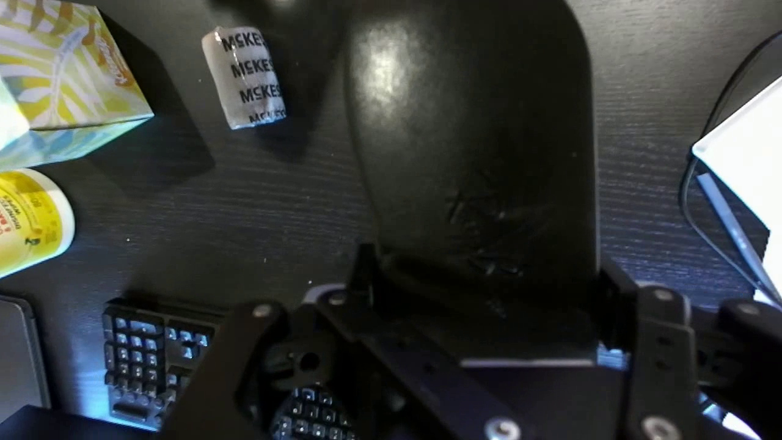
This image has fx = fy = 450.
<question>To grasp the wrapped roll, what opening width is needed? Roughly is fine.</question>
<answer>50 millimeters</answer>
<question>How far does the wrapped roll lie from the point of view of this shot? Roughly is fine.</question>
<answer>365 millimeters</answer>
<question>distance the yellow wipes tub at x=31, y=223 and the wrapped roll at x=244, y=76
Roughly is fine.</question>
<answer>290 millimeters</answer>
